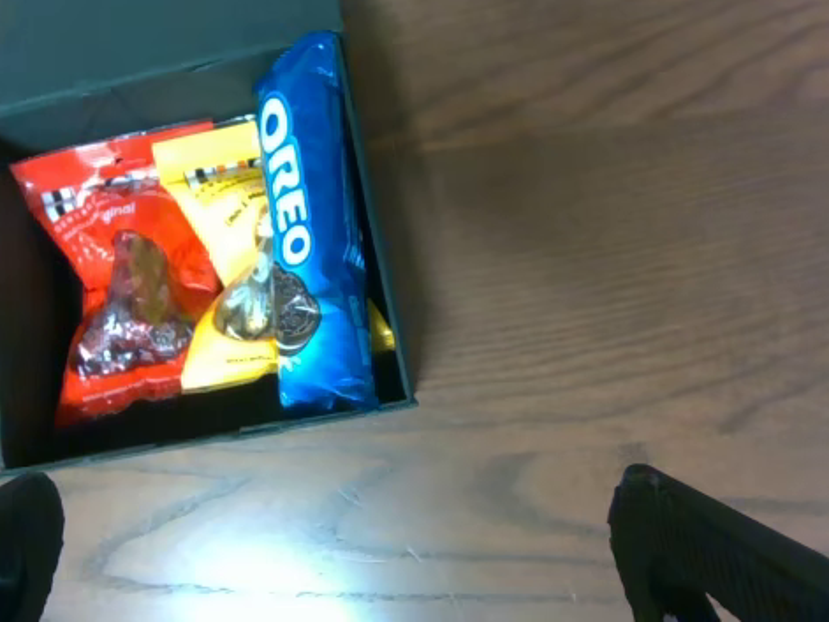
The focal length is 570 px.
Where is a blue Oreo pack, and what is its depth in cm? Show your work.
Position in the image: (326, 381)
Edges: (294, 47), (330, 410)
Apparent span = sqrt((330 - 294)^2 + (410 - 47)^2) = 365 px
Real span ≈ 17.1 cm
Depth = focal length * real span / apparent span = 570 * 17.1 / 365 = 26.7 cm
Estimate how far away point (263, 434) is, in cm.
25.3
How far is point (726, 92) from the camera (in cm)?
32.5
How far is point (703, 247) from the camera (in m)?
0.315
